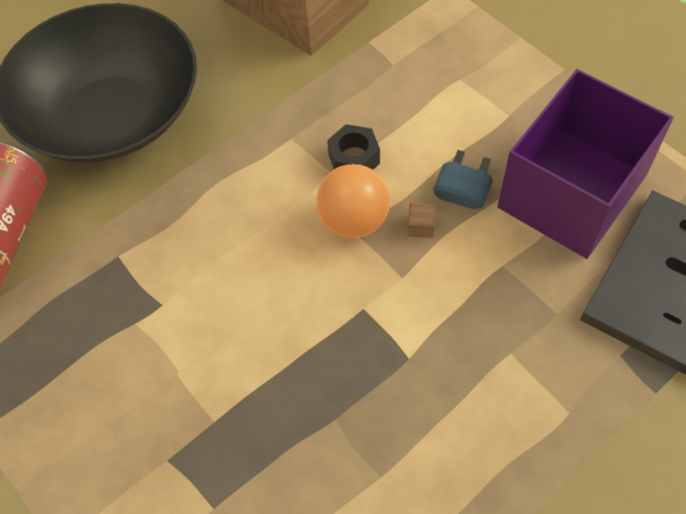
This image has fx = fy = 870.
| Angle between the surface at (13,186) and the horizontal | 53 deg |
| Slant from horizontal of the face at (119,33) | 49 deg |
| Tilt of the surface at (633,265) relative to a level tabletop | 0 deg |
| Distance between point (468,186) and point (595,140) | 4.7 inches |
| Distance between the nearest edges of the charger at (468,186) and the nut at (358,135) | 2.0 inches |
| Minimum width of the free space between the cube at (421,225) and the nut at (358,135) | 2.0 inches |
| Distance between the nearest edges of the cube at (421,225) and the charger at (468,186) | 0.6 inches |
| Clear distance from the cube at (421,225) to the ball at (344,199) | 0.6 inches |
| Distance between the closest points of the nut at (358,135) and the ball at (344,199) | 0.5 inches |
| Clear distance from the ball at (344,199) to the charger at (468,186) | 1.6 inches |
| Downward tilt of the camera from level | 60 deg |
